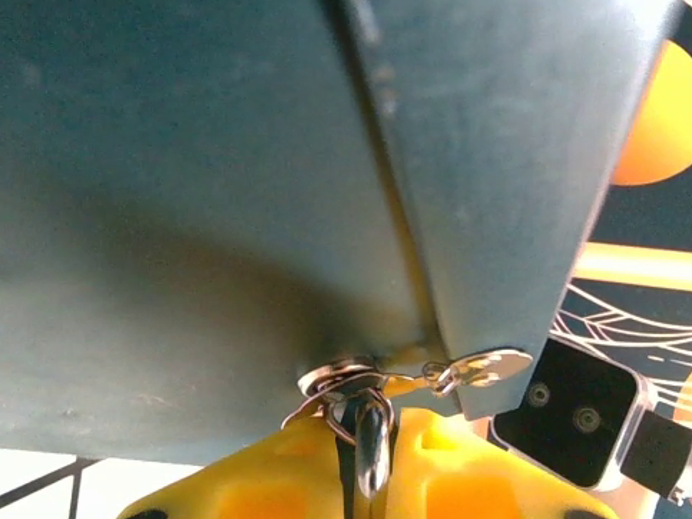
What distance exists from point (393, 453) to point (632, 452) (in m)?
0.143

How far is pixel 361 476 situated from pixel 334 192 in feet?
0.133

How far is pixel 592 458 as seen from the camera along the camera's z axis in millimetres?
184

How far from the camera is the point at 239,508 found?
71mm

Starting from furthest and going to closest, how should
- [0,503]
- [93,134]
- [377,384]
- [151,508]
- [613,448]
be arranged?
[613,448], [0,503], [377,384], [151,508], [93,134]

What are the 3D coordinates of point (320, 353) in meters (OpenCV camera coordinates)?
(-0.004, 0.013, 0.080)

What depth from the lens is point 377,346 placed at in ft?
0.258

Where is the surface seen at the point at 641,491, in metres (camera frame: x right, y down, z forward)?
(0.097, 0.076, 0.186)

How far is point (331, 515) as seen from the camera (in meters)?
0.064

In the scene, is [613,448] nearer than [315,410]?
No

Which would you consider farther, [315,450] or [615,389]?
[615,389]

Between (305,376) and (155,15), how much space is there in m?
0.064

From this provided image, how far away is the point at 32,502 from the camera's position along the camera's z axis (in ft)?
0.507

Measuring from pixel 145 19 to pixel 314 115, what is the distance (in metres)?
0.012

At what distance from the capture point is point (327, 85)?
0.121 ft

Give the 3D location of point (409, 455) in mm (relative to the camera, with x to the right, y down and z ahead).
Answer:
(9, 27, 79)

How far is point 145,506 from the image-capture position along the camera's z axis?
0.215ft

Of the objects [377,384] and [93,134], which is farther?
[377,384]

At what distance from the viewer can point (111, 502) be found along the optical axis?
0.187 meters

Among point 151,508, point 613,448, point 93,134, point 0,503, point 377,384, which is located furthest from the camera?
point 613,448

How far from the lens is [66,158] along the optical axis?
4.1 centimetres
